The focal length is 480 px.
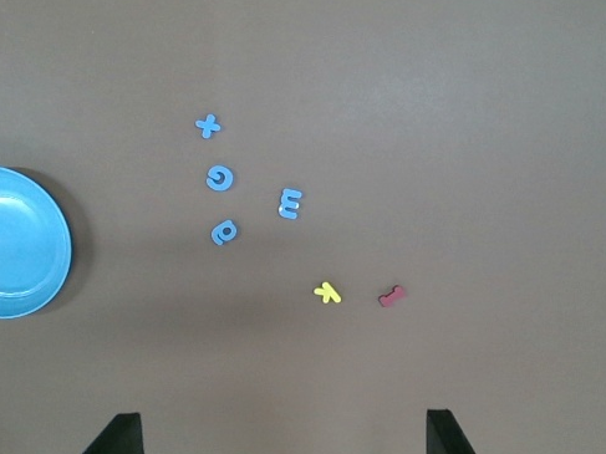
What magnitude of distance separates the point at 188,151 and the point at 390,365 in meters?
0.39

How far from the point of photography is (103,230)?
636 mm

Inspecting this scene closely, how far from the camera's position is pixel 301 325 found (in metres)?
0.65

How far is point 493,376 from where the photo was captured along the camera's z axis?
64.8 centimetres

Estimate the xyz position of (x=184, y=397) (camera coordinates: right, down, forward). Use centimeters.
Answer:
(-16.5, 23.8, 66.7)

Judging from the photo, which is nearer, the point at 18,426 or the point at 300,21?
the point at 300,21

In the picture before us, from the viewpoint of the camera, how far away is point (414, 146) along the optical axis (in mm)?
606

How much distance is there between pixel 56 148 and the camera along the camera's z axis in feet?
2.04

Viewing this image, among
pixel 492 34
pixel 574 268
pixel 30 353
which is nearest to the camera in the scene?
pixel 492 34

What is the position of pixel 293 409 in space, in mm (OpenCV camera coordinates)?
(-14, 256, 664)

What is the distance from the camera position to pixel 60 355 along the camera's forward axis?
664mm

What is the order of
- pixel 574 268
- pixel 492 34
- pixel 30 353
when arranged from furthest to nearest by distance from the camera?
pixel 30 353, pixel 574 268, pixel 492 34

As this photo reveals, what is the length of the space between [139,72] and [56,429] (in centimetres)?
50.9

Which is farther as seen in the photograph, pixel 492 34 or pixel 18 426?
pixel 18 426

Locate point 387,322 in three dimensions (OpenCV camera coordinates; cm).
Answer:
(11.4, 12.9, 64.1)

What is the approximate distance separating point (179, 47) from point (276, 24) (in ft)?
0.40

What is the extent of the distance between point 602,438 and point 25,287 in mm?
823

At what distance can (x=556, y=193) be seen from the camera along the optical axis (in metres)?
0.61

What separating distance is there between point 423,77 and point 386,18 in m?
0.08

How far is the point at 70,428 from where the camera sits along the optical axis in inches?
26.78

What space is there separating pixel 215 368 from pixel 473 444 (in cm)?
38.0

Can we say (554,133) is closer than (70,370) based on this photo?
Yes

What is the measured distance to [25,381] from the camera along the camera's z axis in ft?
2.20
